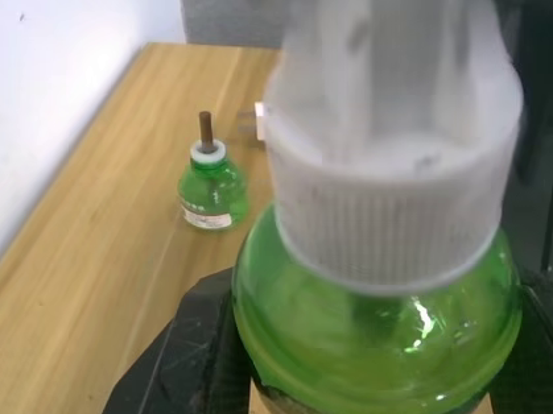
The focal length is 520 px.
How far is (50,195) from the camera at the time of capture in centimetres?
38.8

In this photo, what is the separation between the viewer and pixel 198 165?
30.9cm

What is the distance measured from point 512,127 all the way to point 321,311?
3.0 cm

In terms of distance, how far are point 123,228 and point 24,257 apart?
6.2 centimetres

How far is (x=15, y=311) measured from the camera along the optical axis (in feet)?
1.013

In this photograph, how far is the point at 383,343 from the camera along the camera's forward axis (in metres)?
0.061

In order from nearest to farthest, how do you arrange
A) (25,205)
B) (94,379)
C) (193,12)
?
(94,379)
(25,205)
(193,12)

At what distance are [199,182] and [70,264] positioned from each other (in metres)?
0.100

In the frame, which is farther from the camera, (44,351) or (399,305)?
(44,351)

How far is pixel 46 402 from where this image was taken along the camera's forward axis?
0.865 feet

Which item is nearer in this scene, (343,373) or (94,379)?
(343,373)

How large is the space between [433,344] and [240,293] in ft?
0.088

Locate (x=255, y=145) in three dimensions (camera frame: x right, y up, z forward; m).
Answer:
(-0.016, 0.048, 0.418)

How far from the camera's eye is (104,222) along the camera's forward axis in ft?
1.190

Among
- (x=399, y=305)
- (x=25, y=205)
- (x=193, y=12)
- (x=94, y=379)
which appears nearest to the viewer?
(x=399, y=305)

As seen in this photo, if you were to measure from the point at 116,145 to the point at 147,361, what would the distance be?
389 millimetres

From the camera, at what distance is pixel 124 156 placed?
0.421 meters

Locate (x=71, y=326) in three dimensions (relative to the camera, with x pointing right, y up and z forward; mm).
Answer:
(-115, -67, 298)

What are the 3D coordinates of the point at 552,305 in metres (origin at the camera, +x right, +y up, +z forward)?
(0.038, -0.014, 0.069)

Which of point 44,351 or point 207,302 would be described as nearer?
point 207,302

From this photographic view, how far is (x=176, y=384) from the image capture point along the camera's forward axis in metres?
0.062

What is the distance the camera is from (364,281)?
0.058m
